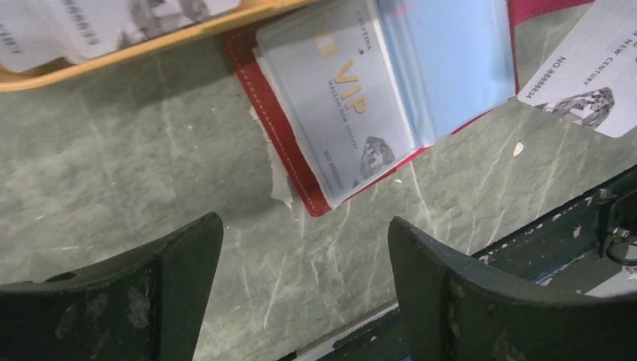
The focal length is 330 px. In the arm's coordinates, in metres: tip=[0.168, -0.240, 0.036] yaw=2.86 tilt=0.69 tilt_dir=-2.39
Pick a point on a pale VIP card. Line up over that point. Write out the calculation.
Pale VIP card: at (582, 86)
Going straight down, the gripper lands at: (283, 197)
Offset right in the image ≈ 0.129 m
Offset up in the image ≈ 0.060 m
Image right, in the arm's axes = (cos(yaw), sin(yaw)) = (cos(2.86), sin(2.86)) = (-0.961, 0.278)
Image up, in the arm's axes = (-sin(yaw), cos(yaw)) = (-0.278, -0.961)
Move = offset right × image right + offset up × image up = 0.129 × (-0.961, 0.278) + 0.060 × (-0.278, -0.961) = (-0.141, -0.022) m
Target = tip + move = (0.168, -0.240) + (-0.141, -0.022) = (0.027, -0.262) m
Length of the move = √((-0.141)² + (-0.022)²) = 0.143 m
Lined up before the move (within 0.02 m)? 0.143 ≥ 0.02, so no
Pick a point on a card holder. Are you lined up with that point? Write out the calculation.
Card holder: at (253, 86)
Going straight down, the gripper lands at: (283, 197)
Offset right in the image ≈ -0.014 m
Offset up in the image ≈ 0.058 m
Image right, in the arm's axes = (cos(yaw), sin(yaw)) = (cos(2.86), sin(2.86)) = (-0.961, 0.278)
Image up, in the arm's axes = (-sin(yaw), cos(yaw)) = (-0.278, -0.961)
Move = offset right × image right + offset up × image up = -0.014 × (-0.961, 0.278) + 0.058 × (-0.278, -0.961) = (-0.003, -0.060) m
Target = tip + move = (0.168, -0.240) + (-0.003, -0.060) = (0.165, -0.300) m
Length of the move = √((-0.003)² + (-0.060)²) = 0.060 m
Lined up (within 0.02 m)? 0.060 ≥ 0.02, so no
